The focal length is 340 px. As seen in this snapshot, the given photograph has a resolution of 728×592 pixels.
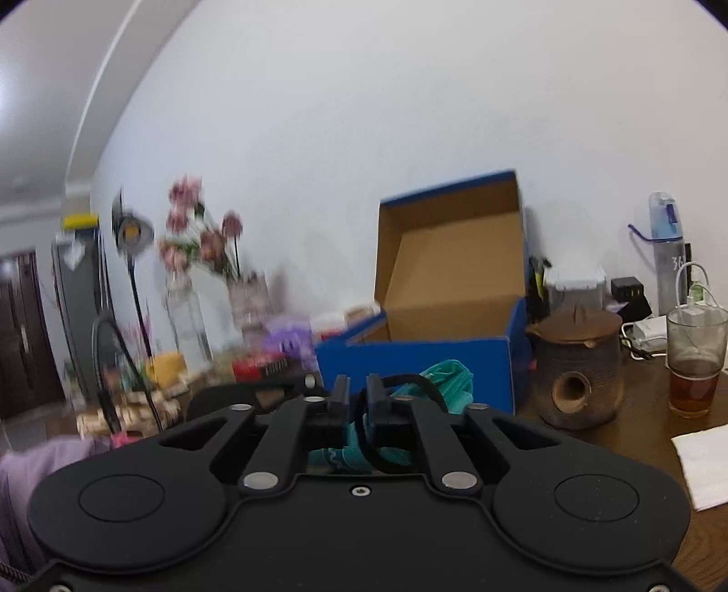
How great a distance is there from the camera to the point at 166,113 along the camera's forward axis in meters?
1.339

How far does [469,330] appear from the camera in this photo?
578mm

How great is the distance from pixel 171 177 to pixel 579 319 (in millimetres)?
1716

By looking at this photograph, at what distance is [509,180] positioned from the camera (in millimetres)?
550

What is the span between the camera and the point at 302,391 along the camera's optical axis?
0.725ft

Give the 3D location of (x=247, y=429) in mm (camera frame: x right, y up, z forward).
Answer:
(-30, -32, 82)

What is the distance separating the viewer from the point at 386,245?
70.5 cm

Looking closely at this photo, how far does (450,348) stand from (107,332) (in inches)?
122.65

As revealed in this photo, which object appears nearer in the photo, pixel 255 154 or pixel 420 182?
pixel 420 182

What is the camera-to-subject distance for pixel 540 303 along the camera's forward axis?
54.5 cm

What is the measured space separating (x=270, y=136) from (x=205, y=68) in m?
0.659

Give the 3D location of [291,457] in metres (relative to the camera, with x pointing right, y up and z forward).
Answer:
(-0.015, -0.032, 0.065)

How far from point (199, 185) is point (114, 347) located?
96.76 inches

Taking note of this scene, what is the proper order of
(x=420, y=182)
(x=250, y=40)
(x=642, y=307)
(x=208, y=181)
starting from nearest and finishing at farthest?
(x=642, y=307) < (x=420, y=182) < (x=250, y=40) < (x=208, y=181)

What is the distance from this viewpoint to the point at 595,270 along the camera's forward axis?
516 mm

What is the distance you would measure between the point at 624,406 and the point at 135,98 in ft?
9.219

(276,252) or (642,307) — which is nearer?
(642,307)

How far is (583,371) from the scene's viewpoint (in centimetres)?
26.3

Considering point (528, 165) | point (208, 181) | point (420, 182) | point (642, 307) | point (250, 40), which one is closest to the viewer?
point (642, 307)

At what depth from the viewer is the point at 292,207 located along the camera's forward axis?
0.959 metres

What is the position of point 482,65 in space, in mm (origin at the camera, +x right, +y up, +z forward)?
(261, 524, 551)

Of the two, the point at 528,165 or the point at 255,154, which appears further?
the point at 255,154

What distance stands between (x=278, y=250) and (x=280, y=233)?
55 mm
